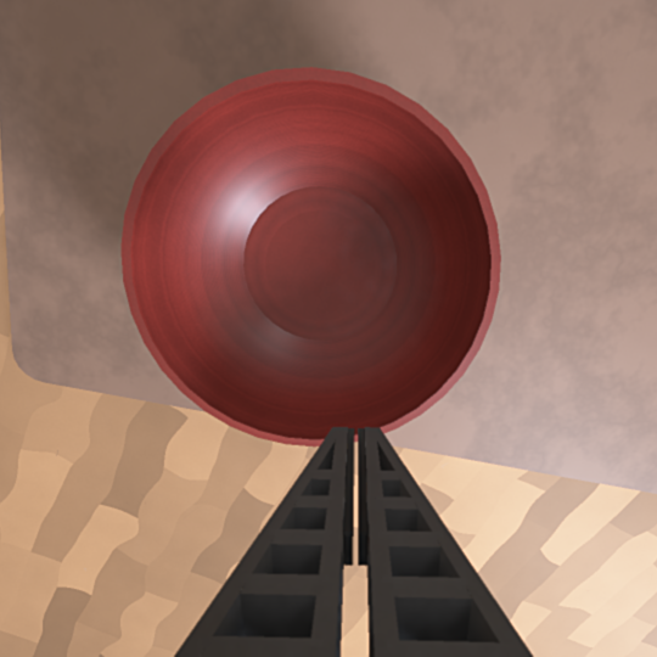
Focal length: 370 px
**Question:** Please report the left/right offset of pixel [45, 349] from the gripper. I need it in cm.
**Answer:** 14.5 cm to the left.

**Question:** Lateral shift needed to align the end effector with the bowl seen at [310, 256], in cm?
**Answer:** 2.0 cm to the left.

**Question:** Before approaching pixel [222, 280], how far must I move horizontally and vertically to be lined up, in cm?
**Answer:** 5.6 cm to the left and 3.2 cm up.

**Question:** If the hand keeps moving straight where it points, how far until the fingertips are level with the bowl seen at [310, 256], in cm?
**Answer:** 7.2 cm.

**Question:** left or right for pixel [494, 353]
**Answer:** Right.

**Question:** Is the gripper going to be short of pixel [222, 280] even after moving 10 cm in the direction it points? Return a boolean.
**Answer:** False

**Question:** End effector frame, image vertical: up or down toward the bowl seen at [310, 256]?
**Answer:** Up.

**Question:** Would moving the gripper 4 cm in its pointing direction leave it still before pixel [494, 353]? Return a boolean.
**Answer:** True

